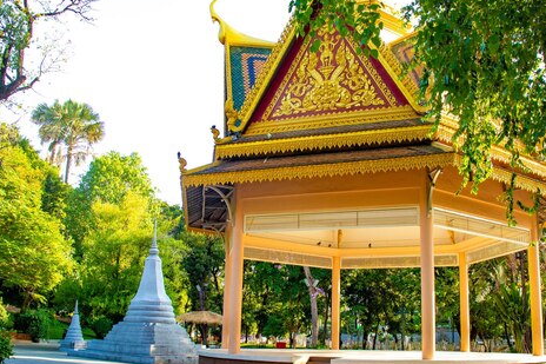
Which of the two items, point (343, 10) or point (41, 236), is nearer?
point (343, 10)

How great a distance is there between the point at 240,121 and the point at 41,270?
24229mm

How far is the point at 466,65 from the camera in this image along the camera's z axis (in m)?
6.13

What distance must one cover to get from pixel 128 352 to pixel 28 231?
1335cm

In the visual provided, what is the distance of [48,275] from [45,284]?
4.29ft

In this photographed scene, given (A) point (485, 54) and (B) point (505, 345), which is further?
(B) point (505, 345)

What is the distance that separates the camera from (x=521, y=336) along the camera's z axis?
27421mm

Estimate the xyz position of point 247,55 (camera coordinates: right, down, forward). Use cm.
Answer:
(-64, -322, 1595)

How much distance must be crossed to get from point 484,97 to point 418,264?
11.9m

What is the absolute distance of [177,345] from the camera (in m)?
23.6

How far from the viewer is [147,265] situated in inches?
1043

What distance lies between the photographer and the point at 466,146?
748 centimetres

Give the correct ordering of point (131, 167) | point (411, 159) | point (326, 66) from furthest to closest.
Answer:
point (131, 167), point (326, 66), point (411, 159)

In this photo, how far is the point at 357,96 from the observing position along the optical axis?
13.0 metres

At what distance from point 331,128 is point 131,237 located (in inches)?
1090

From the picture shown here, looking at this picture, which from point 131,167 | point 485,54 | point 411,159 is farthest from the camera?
point 131,167

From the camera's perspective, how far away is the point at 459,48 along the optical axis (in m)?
6.20

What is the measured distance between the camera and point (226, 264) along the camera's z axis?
54.1 ft

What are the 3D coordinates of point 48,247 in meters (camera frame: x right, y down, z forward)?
(-12.47, 3.68, 34.71)

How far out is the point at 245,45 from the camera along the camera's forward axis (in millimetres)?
16050

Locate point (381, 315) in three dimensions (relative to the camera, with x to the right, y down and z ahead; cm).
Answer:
(687, 839, 3857)

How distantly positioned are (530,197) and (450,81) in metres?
8.87
